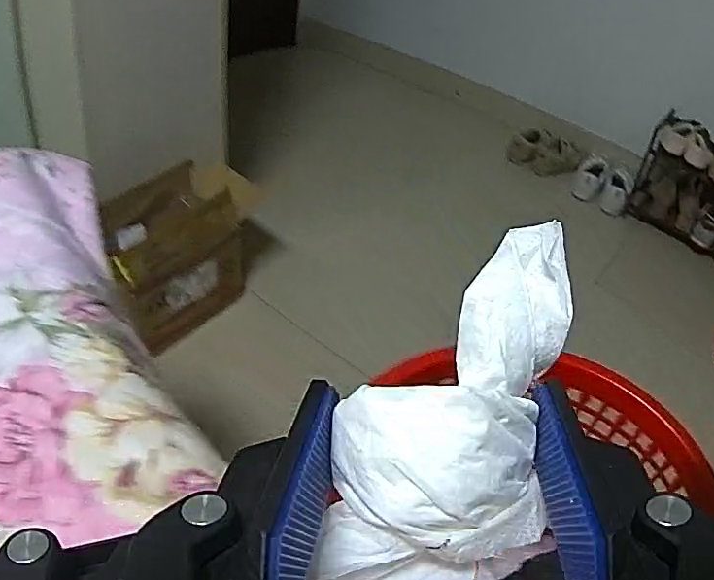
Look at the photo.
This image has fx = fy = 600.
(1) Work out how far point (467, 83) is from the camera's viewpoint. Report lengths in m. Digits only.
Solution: 2.01
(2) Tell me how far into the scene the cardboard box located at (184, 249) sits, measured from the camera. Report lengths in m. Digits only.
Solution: 1.06
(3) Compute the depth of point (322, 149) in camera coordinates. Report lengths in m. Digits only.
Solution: 1.73
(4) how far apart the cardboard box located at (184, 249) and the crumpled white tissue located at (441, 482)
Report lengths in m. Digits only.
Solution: 1.02
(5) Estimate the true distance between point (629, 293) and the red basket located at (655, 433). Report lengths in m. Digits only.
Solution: 1.19
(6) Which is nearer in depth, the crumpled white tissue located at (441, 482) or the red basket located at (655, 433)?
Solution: crumpled white tissue
